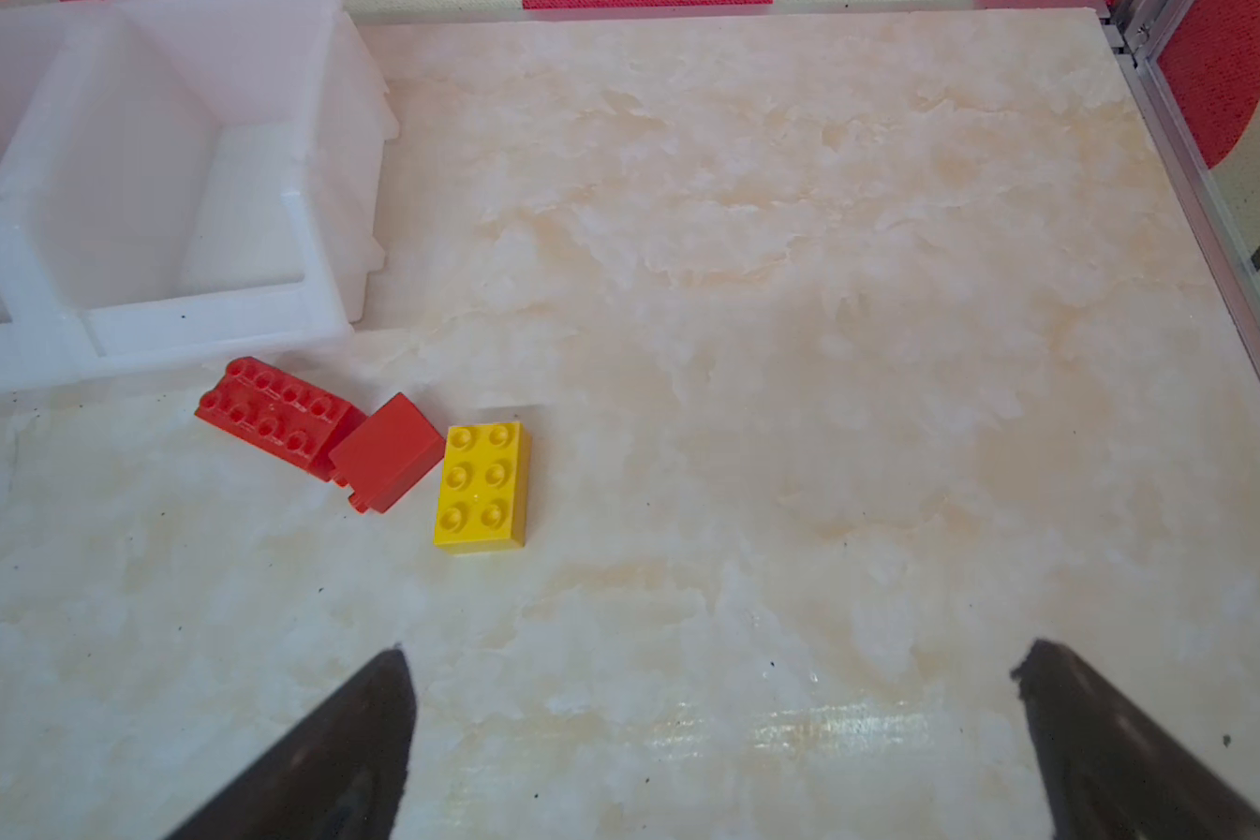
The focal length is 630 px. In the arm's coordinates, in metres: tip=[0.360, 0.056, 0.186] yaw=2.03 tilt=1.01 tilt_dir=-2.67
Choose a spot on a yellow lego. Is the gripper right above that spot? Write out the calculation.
Yellow lego: pixel (481, 502)
Spot straight below the gripper: (719, 726)
Offset right in the picture ≈ -0.101 m
Offset up in the picture ≈ 0.074 m
Picture right, in the arm's axes = (cos(yaw), sin(yaw)) = (cos(2.03), sin(2.03)) = (-0.443, 0.896)
Picture up, in the arm's axes = (-sin(yaw), cos(yaw)) = (-0.896, -0.443)
Move = offset right · picture right + offset up · picture up = -0.101 · (-0.443, 0.896) + 0.074 · (-0.896, -0.443) = (-0.022, -0.123) m
New position = tip + move = (0.360, 0.056) + (-0.022, -0.123) = (0.338, -0.067) m
Length of the move = √((-0.022)² + (-0.123)²) = 0.125 m
Lined up (within 0.02 m)? 0.125 ≥ 0.02, so no
